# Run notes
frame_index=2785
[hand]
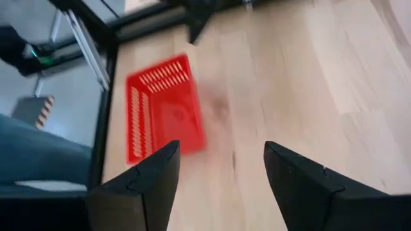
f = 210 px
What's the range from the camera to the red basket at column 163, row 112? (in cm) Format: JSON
{"estimate_cm": 36.3}
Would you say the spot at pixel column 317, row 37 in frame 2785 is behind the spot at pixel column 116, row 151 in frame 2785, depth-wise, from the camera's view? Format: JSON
{"estimate": false}
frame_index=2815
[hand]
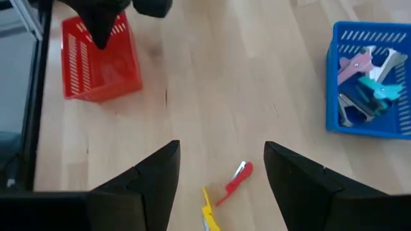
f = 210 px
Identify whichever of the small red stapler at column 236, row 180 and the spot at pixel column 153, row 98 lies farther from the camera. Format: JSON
{"estimate": "spot at pixel column 153, row 98"}
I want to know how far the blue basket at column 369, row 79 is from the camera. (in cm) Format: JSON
{"estimate_cm": 28.3}
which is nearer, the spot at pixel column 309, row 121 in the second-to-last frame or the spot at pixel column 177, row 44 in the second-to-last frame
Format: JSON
{"estimate": "spot at pixel column 309, row 121 in the second-to-last frame"}
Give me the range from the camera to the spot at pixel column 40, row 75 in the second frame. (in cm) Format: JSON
{"estimate_cm": 39.3}
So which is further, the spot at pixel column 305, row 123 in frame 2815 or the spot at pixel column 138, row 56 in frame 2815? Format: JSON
{"estimate": "spot at pixel column 138, row 56 in frame 2815"}
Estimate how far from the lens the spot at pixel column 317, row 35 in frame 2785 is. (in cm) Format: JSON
{"estimate_cm": 32.2}
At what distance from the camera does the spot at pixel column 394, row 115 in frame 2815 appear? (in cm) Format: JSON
{"estimate_cm": 28.2}
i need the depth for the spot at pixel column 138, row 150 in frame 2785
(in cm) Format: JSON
{"estimate_cm": 30.7}
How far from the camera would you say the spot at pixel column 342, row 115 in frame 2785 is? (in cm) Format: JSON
{"estimate_cm": 26.9}
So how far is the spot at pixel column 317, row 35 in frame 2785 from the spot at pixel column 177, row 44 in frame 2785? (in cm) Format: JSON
{"estimate_cm": 24.7}
